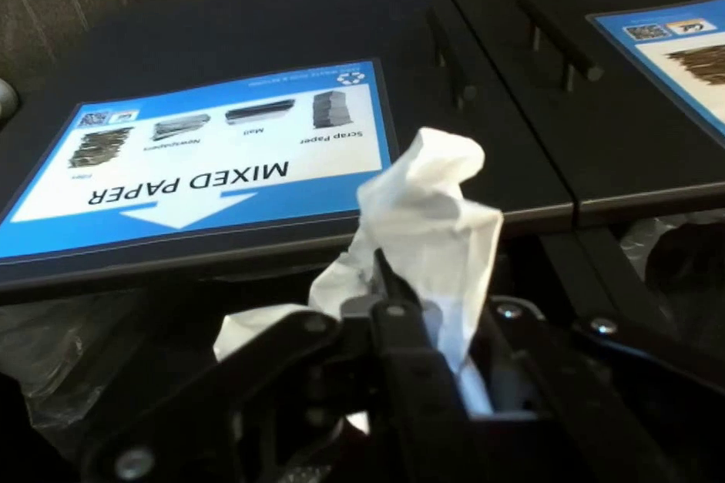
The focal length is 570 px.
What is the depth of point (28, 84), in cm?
99.1
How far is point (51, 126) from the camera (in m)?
0.51
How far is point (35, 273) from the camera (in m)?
0.35
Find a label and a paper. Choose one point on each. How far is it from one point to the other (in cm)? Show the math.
Label: pixel (241, 154), depth: about 41.4 cm
Paper: pixel (447, 273), depth: about 14.5 cm
Offset in the image plane: about 10.6 cm
Depth offset = 41.4 - 14.5 = 26.9 cm
Straight-line distance = sqrt(offset in the image plane^2 + depth offset^2) = sqrt(10.6^2 + 26.9^2) = 28.9 cm
